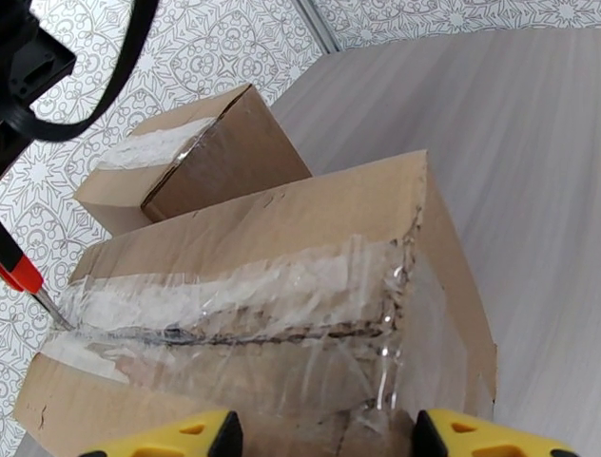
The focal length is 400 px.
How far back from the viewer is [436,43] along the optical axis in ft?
1.860

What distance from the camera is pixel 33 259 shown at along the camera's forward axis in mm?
496

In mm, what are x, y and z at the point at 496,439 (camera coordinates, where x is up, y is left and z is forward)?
(-44, -40, 66)

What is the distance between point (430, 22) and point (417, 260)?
0.688 m

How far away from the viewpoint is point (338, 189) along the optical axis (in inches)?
5.62

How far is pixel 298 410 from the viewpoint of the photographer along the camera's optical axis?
0.309 ft

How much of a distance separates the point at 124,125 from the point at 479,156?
512 mm

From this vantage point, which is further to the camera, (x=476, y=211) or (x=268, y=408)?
(x=476, y=211)

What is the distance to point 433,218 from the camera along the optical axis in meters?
0.127

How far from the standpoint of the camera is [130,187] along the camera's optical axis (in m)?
0.289

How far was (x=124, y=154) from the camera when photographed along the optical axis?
14.90 inches

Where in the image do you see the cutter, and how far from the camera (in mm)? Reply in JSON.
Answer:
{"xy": [6, 262], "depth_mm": 147}

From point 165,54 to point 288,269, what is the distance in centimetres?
60.6

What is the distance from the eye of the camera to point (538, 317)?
0.219 m

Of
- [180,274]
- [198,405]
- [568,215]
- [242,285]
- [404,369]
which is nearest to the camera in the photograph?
[404,369]

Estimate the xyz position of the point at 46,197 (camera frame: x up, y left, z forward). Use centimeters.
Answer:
(4.8, 38.2, 50.2)

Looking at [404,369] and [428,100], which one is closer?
[404,369]

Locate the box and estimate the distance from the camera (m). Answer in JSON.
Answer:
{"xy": [300, 245], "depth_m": 0.132}

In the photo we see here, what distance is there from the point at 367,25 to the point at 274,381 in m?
0.789
